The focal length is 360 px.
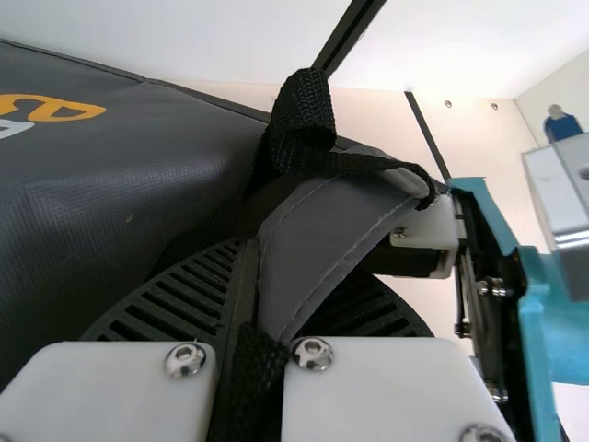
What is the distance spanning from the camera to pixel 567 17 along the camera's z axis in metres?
0.505

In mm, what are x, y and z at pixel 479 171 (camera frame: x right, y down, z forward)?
(294, -70, 569)

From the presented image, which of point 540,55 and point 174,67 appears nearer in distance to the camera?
point 174,67

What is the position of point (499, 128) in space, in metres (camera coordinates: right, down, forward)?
(0.372, -0.158, 0.647)

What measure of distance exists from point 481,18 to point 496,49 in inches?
3.71

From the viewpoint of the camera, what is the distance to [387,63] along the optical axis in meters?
0.480

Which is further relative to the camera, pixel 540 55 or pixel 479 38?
pixel 540 55

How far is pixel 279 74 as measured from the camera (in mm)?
438

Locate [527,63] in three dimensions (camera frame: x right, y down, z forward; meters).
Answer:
(0.391, -0.254, 0.596)

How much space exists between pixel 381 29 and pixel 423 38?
0.238 ft

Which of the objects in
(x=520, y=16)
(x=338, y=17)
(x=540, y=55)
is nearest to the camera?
(x=338, y=17)

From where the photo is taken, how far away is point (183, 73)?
392 mm

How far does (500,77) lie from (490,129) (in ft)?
0.286

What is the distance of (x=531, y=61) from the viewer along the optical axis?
1.944ft

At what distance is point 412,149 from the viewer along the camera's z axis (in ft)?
1.698

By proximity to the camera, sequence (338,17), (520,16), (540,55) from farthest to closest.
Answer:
(540,55) → (520,16) → (338,17)

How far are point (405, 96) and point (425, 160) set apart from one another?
114 mm

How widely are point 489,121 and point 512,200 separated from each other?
156mm

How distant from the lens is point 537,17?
48.4 centimetres

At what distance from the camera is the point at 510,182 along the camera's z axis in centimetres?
59.7

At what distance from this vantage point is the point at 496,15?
17.90 inches

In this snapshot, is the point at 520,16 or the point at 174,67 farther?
the point at 520,16

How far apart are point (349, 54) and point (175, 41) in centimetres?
20.8
